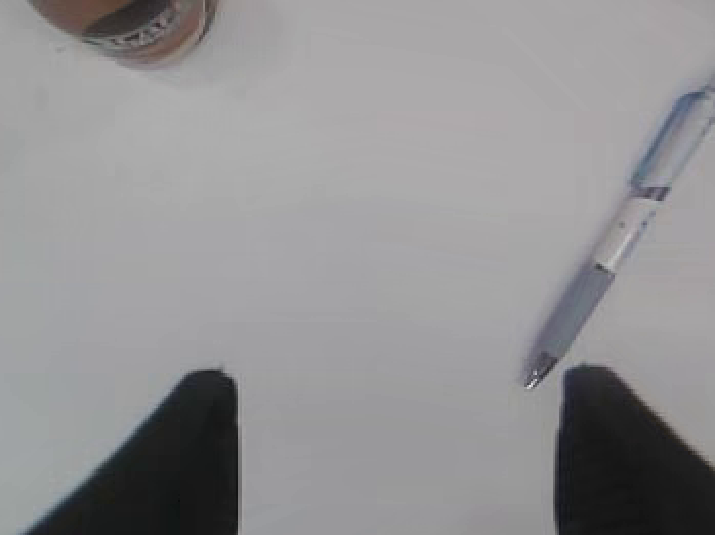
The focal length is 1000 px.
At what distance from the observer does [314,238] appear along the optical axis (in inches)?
16.00

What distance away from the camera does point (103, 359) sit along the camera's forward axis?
1.351ft

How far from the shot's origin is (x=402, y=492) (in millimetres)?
409

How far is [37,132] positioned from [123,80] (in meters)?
0.040

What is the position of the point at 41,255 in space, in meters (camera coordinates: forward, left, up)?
(0.411, 0.127, 0.005)

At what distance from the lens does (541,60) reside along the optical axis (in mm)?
400

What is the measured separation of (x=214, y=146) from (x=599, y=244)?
16.0cm

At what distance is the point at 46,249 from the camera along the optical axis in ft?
1.348

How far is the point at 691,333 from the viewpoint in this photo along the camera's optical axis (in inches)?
15.81

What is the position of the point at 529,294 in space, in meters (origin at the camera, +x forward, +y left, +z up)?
(0.404, -0.069, -0.011)

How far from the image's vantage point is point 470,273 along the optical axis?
1.327 feet

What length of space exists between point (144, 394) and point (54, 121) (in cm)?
11.6

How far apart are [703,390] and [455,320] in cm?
10.1

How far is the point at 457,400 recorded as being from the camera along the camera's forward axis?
1.334 feet

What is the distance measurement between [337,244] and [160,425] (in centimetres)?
30.4

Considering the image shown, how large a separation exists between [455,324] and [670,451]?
0.308 meters

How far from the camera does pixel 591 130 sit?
400mm

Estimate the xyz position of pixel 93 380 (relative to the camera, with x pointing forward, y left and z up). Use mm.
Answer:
(412, 105, -44)
